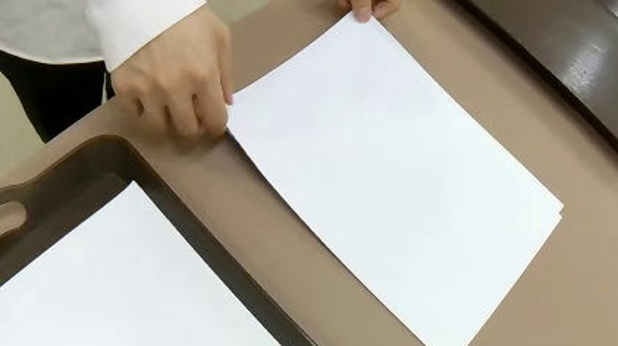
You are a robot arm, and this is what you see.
Give the true size of the paper at (430, 211) along its longest axis.
307 millimeters.
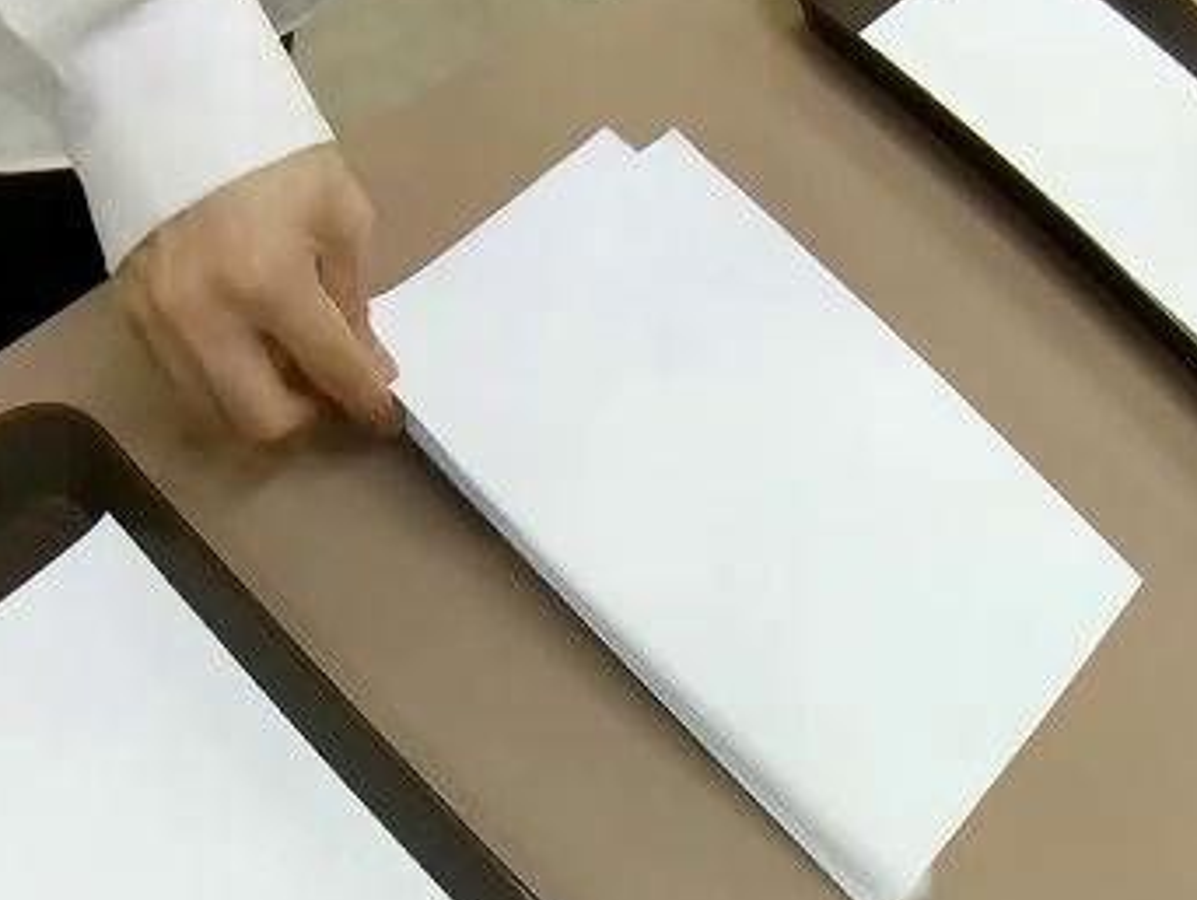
Give the true size of the sheet at (792, 530) along its longest axis.
305 millimeters.
